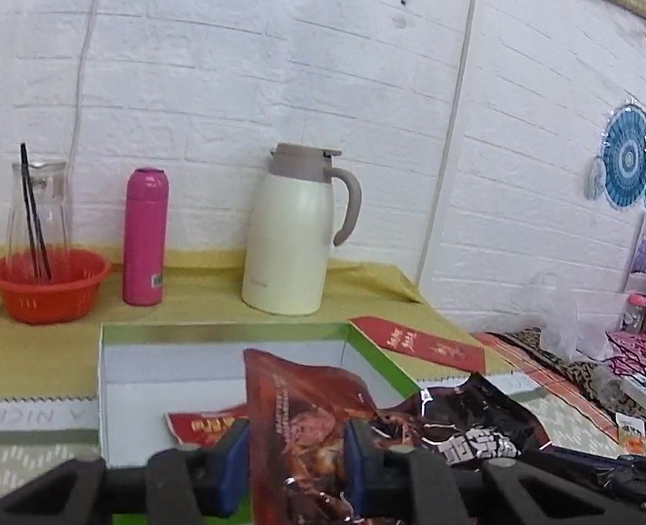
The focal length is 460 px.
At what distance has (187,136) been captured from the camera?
0.696 meters

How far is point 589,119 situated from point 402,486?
1.223 meters

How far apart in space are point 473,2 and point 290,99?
1.456 ft

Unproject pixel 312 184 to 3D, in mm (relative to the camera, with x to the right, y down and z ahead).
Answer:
(-16, -116, 683)

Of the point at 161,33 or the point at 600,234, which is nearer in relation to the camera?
the point at 161,33

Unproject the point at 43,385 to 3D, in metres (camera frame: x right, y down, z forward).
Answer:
(-0.288, 0.119, 0.402)

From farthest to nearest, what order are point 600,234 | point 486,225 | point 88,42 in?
1. point 600,234
2. point 486,225
3. point 88,42

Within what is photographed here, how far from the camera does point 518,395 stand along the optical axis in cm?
56.8

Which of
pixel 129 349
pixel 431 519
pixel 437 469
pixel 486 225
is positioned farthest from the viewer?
pixel 486 225

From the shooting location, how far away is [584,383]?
2.770 feet

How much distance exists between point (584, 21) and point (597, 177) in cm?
42.6

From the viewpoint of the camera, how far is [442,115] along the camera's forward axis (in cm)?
86.1

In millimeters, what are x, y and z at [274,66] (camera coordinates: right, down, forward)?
(-78, -323, 714)

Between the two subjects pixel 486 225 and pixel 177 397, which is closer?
pixel 177 397

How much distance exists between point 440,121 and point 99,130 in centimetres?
61.5

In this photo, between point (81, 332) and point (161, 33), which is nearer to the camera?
point (81, 332)

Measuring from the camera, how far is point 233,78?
69.5cm

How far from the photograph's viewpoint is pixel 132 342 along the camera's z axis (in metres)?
0.433

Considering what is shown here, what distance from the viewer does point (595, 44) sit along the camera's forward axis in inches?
37.79

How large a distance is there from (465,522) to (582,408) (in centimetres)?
81.9

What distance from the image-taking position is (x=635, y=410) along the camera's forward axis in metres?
0.748

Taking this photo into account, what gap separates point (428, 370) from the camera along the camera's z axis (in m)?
0.601

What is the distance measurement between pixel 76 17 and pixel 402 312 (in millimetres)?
739
